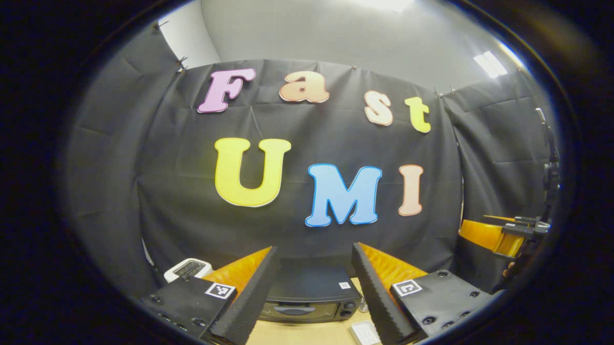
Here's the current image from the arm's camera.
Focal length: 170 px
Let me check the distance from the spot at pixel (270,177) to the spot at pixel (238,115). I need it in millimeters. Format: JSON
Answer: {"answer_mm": 387}
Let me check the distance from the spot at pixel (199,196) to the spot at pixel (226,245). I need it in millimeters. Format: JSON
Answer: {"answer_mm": 290}
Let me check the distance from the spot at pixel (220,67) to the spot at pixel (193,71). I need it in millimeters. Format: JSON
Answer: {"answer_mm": 208}
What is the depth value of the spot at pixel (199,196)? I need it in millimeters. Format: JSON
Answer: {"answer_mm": 656}
